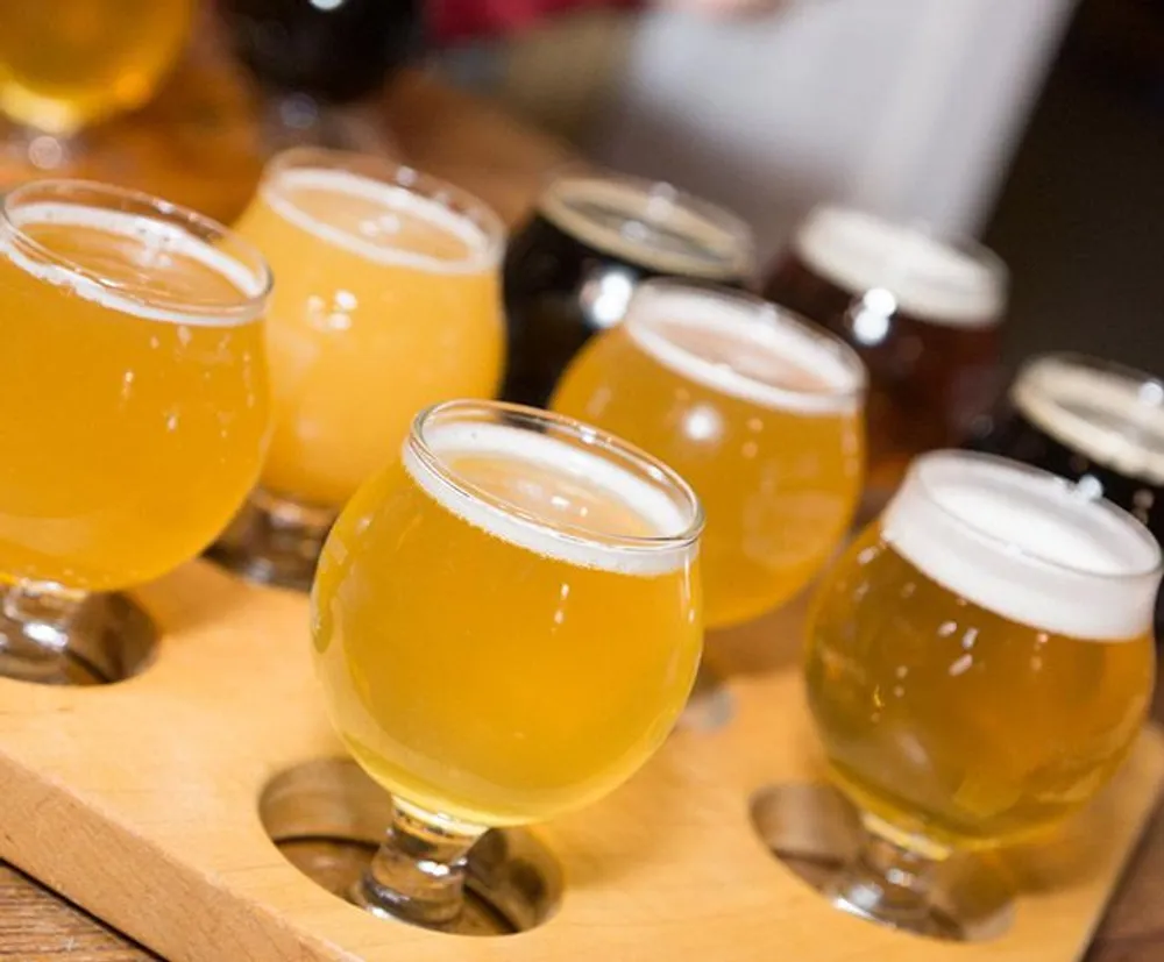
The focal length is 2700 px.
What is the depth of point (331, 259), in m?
0.538
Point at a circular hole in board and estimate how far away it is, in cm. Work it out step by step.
Pixel: (361, 817)
Endpoints: (261, 796), (559, 903)
Span in the image = sqrt((559 - 261)^2 + (903 - 796)^2) = 317 px
Actual span ≈ 5.8 cm
Depth = focal length * actual span / span in the image = 2700 * 5.8 / 317 = 49.4 cm
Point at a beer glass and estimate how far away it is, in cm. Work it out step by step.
Pixel: (508, 629)
Endpoints: (405, 918), (573, 425)
Span in the image = sqrt((573 - 405)^2 + (918 - 425)^2) = 521 px
Actual span ≈ 8.5 cm
Depth = focal length * actual span / span in the image = 2700 * 8.5 / 521 = 44.0 cm
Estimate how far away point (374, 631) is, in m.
0.439
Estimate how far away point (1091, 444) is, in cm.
63.4
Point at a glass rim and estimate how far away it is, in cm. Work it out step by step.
Pixel: (591, 446)
Endpoints: (412, 420), (703, 525)
Span in the image = sqrt((703 - 412)^2 + (525 - 420)^2) = 309 px
Actual span ≈ 5.3 cm
Depth = focal length * actual span / span in the image = 2700 * 5.3 / 309 = 46.3 cm
